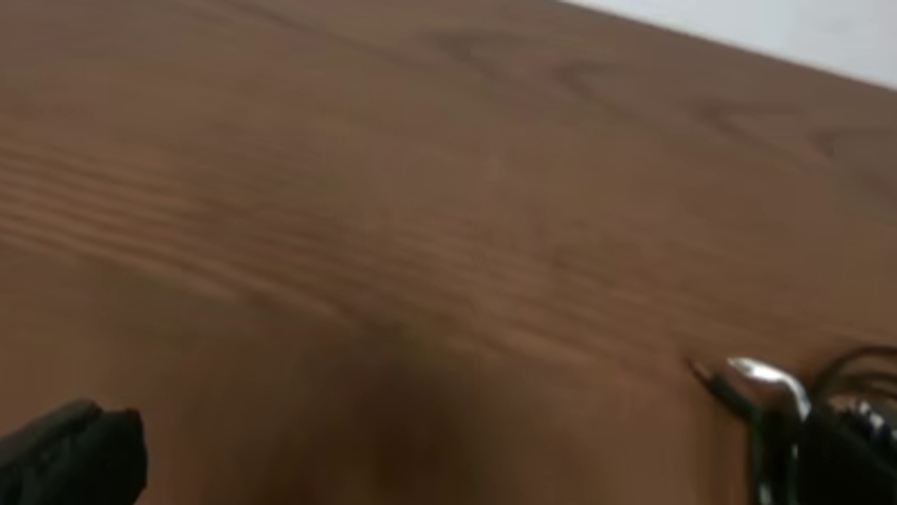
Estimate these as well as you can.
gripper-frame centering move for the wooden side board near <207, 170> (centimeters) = left 14.8; down 9.8
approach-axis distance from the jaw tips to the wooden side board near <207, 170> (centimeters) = 29.6
